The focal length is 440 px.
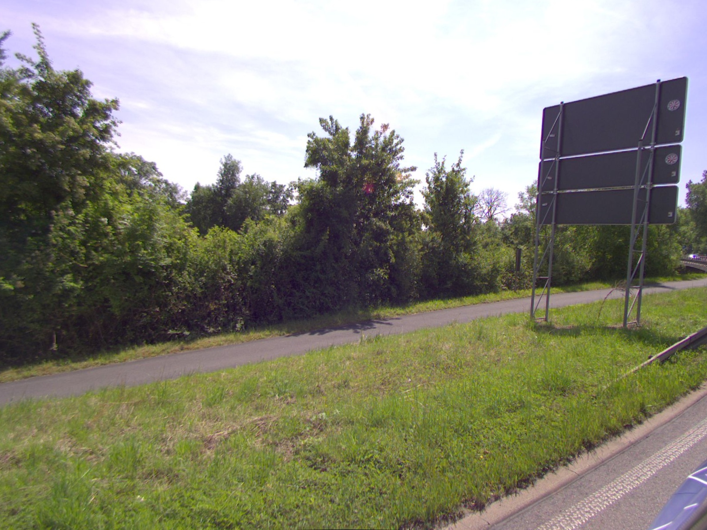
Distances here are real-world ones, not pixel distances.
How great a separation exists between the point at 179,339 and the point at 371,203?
28.0 feet

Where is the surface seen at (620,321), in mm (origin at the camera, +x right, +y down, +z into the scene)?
(5674, 1161, 9386)

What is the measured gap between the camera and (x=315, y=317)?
43.1 feet

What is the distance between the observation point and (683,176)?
346 inches

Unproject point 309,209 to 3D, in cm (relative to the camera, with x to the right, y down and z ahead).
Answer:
(-145, -173, 1418)

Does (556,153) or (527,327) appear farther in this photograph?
(556,153)

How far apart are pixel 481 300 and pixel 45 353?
43.2ft

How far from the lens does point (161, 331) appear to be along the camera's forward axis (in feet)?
35.6

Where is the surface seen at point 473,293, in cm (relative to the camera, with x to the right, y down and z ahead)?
(507, 118, 1861)

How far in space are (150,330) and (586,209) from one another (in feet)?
36.6

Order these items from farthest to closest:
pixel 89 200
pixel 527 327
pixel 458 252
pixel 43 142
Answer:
pixel 458 252, pixel 89 200, pixel 43 142, pixel 527 327

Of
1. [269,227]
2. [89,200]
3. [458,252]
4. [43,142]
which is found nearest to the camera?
[43,142]

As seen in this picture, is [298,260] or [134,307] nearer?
[134,307]

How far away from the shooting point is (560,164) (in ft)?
34.9

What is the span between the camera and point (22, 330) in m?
9.62

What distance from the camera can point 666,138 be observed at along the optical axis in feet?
29.6

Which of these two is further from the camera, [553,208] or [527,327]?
[553,208]

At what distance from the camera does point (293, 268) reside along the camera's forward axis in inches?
533

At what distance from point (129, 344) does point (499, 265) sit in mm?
14347

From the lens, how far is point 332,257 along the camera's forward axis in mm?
13988

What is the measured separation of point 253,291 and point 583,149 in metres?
10.0

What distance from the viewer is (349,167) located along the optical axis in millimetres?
14226

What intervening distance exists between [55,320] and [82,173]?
396 cm
